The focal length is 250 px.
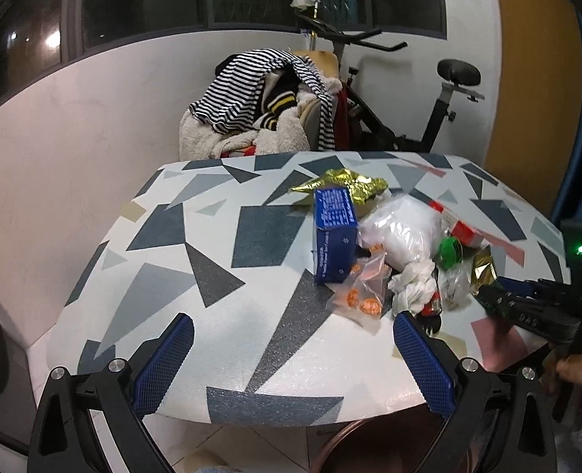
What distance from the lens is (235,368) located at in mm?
197

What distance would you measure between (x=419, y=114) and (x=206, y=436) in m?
1.664

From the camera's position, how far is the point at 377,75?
1146mm

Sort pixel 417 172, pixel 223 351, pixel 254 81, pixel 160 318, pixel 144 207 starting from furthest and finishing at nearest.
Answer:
pixel 254 81
pixel 417 172
pixel 144 207
pixel 160 318
pixel 223 351

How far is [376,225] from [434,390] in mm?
223

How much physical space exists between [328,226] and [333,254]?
35 millimetres

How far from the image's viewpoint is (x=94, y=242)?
837 millimetres

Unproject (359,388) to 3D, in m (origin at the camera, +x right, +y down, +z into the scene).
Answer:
(0.059, 0.130, 0.177)

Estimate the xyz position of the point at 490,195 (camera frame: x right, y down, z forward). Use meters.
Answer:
(0.460, -0.098, 0.422)

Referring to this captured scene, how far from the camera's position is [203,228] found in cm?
37.1

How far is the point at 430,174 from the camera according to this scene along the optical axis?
1.639ft

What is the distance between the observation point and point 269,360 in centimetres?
20.4

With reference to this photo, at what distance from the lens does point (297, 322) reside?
0.772ft

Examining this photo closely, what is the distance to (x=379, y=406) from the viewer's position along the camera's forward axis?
0.537ft

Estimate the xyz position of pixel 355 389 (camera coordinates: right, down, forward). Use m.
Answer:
(0.055, 0.131, 0.177)

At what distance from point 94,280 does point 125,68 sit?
2.961 feet

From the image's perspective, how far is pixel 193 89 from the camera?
924 mm

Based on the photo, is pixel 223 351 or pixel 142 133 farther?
pixel 142 133

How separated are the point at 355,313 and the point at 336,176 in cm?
25.4

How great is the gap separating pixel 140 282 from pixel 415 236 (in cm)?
34.8

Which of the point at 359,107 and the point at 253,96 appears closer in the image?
the point at 253,96

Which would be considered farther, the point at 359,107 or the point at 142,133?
the point at 359,107

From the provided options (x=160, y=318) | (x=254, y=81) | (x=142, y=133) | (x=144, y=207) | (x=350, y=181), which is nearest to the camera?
(x=160, y=318)
